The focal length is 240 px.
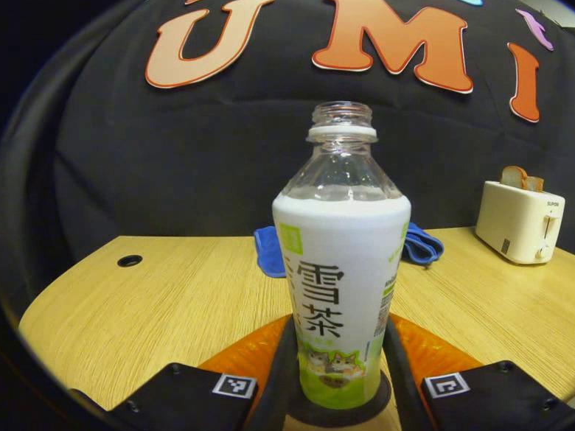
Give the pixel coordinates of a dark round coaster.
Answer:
(338, 414)

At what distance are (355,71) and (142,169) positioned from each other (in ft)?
1.605

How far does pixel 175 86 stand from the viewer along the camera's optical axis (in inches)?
15.02

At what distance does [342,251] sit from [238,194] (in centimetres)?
40.8

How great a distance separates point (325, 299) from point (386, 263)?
29mm

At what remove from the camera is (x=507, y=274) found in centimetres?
25.3

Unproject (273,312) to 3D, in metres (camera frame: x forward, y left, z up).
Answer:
(0.254, 0.020, -0.128)

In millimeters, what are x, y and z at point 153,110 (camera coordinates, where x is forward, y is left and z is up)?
(401, 303, 249)

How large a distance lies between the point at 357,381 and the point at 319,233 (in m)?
0.110

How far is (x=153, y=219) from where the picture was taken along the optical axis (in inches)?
19.35

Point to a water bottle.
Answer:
[340, 275]

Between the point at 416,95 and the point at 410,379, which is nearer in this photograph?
the point at 410,379

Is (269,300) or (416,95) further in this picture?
(416,95)

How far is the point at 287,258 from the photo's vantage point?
0.094 m

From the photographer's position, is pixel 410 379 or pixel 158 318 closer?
pixel 410 379

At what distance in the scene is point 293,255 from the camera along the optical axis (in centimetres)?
9.0

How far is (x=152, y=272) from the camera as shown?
346mm

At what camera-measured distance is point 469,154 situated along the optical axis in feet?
1.290

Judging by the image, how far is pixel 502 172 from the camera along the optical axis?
400mm
